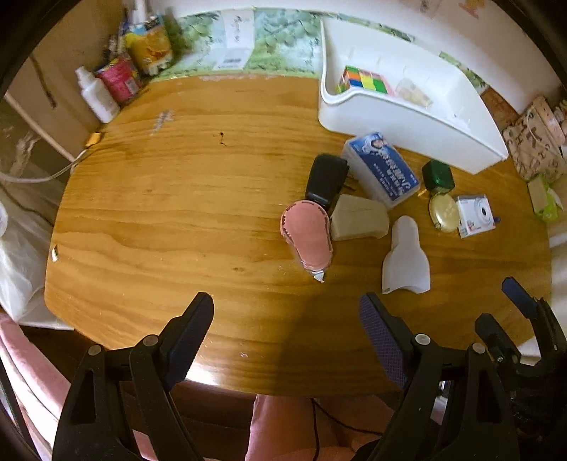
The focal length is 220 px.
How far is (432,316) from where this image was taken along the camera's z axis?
20.2cm

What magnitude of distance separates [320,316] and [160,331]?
167 mm

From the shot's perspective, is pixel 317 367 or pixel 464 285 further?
pixel 464 285

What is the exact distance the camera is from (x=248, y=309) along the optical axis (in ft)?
0.652

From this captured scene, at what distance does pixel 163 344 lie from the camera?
0.219 feet

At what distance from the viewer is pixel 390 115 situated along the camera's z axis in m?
0.196

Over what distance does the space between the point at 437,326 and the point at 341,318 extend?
0.133 m

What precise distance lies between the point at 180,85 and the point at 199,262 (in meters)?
0.308

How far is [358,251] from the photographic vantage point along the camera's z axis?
0.218 meters

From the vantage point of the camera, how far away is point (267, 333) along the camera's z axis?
19.4 centimetres

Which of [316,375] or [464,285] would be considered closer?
[316,375]

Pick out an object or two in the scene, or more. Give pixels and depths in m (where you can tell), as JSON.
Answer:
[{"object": "white bin", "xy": [425, 128], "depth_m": 0.197}, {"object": "wooden table", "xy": [170, 198], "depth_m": 0.223}, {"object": "tissue pack", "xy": [545, 198]}, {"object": "cable", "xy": [39, 179]}, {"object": "colourful cube", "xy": [365, 78], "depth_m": 0.216}]

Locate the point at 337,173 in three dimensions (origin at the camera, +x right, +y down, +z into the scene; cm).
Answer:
(5.5, -6.6, 21.3)

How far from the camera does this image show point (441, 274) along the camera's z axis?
0.706 ft

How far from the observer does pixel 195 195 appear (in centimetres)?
22.5

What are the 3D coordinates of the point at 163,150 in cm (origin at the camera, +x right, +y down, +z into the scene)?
(-15.9, -11.5, 23.9)

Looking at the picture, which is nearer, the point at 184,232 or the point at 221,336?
the point at 221,336

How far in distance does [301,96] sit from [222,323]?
311mm
